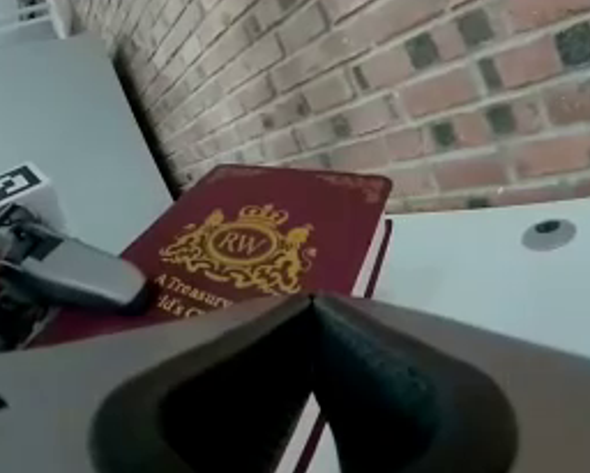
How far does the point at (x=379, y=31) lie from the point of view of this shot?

407 mm

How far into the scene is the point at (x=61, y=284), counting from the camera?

182 mm

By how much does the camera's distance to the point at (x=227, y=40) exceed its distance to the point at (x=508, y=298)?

337 mm

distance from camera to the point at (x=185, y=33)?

732 mm

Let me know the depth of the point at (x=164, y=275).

199 mm

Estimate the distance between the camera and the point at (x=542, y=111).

331 mm

